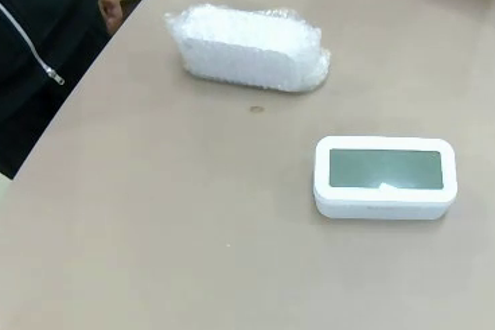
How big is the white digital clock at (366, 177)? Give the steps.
True span ~ 13.6 cm
Edges: (314, 177), (455, 177)
Span in pixels = 455 - 314 = 141 px
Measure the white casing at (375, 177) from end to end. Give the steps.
True span ~ 13.6 cm
Edges: (314, 177), (455, 177)
Span in pixels = 455 - 314 = 141 px
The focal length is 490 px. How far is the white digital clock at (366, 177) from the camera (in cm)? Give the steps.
Depth = focal length * true span / span in pixels = 490 * 13.6 / 141 = 47.3 cm
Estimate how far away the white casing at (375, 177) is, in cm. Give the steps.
Depth = focal length * true span / span in pixels = 490 * 13.6 / 141 = 47.3 cm
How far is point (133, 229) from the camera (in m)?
0.509
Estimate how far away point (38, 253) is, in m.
0.513
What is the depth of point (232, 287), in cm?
47.5
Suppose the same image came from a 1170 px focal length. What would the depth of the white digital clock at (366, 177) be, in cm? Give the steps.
Depth = focal length * true span / span in pixels = 1170 * 13.6 / 141 = 112.9 cm
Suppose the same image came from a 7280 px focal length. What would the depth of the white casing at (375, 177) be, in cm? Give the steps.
Depth = focal length * true span / span in pixels = 7280 * 13.6 / 141 = 702.2 cm
